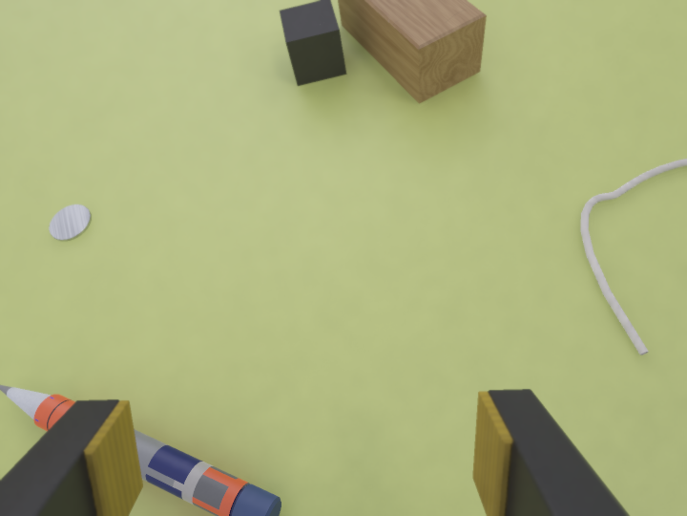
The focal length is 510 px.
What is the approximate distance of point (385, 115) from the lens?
0.275 m

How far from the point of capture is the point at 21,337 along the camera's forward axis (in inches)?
9.28

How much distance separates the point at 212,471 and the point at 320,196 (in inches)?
5.23

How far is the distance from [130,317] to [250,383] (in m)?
0.068

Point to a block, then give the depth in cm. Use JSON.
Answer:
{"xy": [419, 40], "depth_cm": 24.6}

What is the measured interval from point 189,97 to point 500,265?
0.672 ft

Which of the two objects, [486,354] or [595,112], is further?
[595,112]

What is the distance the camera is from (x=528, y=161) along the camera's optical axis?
246mm

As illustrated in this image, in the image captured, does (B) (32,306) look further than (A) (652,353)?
Yes

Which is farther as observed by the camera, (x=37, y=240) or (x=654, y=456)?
(x=37, y=240)

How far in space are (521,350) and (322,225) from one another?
4.12 inches

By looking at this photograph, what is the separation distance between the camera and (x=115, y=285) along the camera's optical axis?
0.243 m

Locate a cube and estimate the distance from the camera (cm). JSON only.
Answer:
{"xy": [313, 41], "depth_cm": 27.3}

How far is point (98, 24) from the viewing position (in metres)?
0.356

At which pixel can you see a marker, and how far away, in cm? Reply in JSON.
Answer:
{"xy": [166, 465], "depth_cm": 18.3}

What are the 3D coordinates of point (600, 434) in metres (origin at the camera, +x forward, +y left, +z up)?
(0.182, -0.092, -0.063)

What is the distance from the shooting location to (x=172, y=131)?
291 mm

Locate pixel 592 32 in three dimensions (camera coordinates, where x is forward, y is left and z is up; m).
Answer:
(0.285, -0.139, 0.126)

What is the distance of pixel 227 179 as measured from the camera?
0.877 feet

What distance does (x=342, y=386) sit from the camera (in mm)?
203

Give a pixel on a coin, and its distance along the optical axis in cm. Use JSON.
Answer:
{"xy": [70, 223], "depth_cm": 26.4}
